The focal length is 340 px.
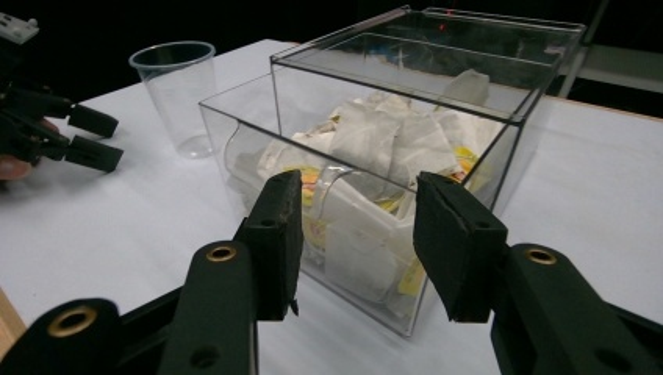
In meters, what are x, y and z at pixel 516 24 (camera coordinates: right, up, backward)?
(0.155, 0.136, -0.282)

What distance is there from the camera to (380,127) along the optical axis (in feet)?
0.657

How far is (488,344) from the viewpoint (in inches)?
7.15

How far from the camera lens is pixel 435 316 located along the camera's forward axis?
7.69 inches

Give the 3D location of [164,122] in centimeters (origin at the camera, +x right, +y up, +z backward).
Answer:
(-15.2, 5.9, -31.0)

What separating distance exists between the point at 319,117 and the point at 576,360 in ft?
0.691

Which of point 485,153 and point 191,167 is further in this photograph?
point 191,167

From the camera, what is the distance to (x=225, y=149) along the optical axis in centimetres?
19.0

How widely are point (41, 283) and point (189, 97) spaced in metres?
0.172

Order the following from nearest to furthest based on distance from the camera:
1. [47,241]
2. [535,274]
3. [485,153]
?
[535,274], [485,153], [47,241]

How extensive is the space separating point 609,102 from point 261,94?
2.139 metres

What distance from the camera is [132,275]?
224 millimetres

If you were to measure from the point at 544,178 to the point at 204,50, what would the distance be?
0.325 m

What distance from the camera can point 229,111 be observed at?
21.2 centimetres

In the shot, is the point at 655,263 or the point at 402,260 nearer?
the point at 402,260

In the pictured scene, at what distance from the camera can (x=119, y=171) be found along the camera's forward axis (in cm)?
31.9

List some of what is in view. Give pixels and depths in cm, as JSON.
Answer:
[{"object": "cup", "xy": [177, 86], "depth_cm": 28.3}, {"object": "box", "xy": [391, 157], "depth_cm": 19.4}]

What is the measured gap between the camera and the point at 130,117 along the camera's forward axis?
40.4 cm
